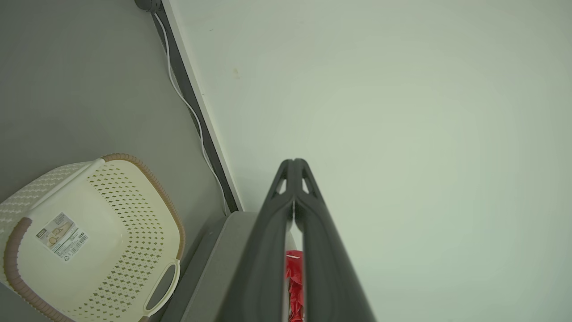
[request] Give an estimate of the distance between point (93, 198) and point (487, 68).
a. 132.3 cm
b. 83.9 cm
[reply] b
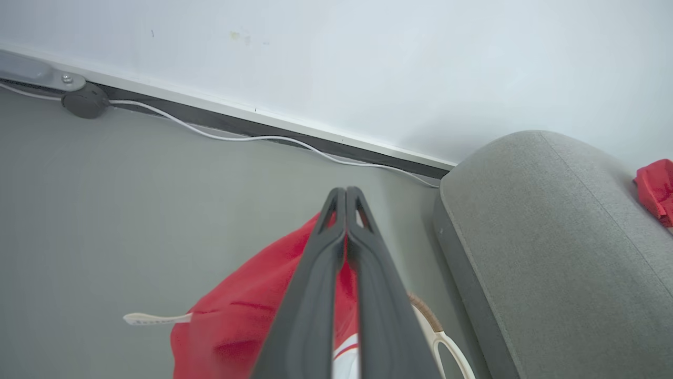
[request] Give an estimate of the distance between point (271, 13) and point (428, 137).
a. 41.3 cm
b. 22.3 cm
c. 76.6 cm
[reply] a
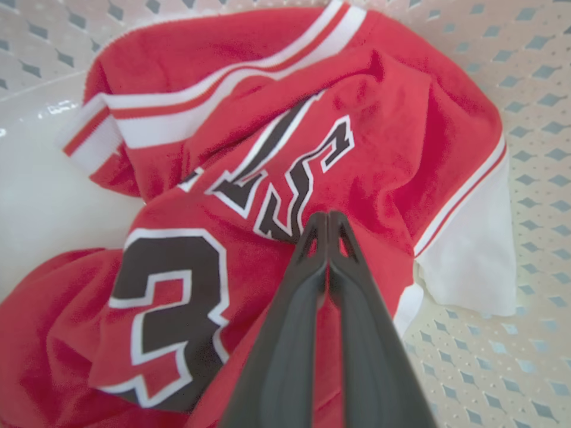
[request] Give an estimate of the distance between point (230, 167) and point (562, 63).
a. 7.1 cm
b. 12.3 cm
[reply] b
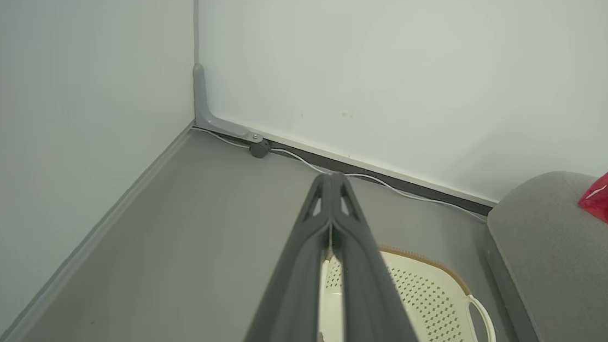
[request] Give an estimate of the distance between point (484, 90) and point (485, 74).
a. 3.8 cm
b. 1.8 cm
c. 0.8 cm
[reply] a
